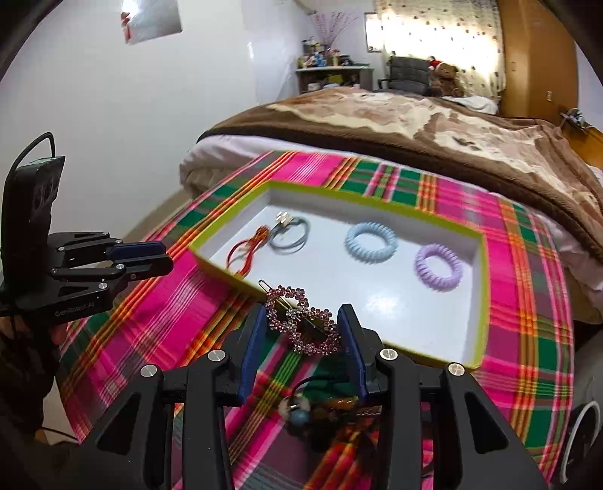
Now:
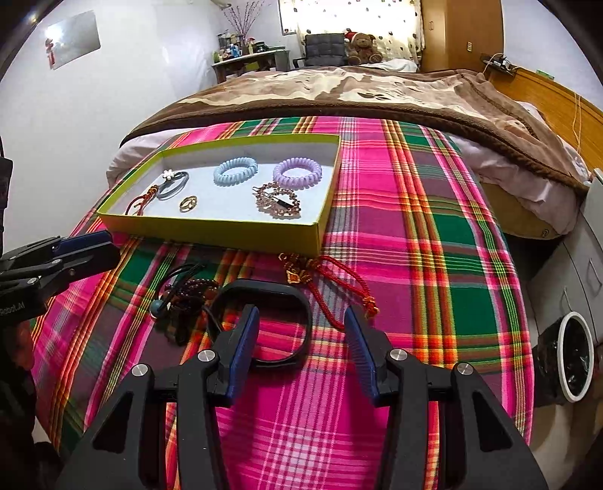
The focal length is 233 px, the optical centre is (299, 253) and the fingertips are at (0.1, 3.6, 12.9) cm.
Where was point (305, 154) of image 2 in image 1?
[445, 241]
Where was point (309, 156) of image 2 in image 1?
[449, 245]
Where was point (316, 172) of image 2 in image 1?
[456, 270]
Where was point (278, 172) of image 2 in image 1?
[420, 261]
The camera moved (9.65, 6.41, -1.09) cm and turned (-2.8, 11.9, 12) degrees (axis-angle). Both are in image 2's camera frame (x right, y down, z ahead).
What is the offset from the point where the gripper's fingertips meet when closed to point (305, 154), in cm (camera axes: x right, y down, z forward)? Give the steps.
Same point in image 1: (445, 241)
Lens distortion: too large to triangulate
Depth ≈ 25.4 cm
Right of the camera ≈ 0.7 cm
Down from the camera ≈ -11.5 cm
Offset = (right, down, depth) - fingertips = (0.7, -11.5, 25.4) - (0.1, 3.6, 12.9) = (0.6, -15.1, 12.5) cm
If I closed now, would that point be between the fingertips? no
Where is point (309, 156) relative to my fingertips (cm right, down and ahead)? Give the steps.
Same point in image 1: (449, 245)
Lens distortion: too large to triangulate
Depth ≈ 25.4 cm
Right of the camera ≈ 1.1 cm
Down from the camera ≈ -11.3 cm
Offset = (right, down, depth) - fingertips = (1.1, -11.3, 25.4) - (0.1, 3.6, 12.9) = (1.0, -14.9, 12.5) cm
If I closed now, would that point be between the fingertips? no
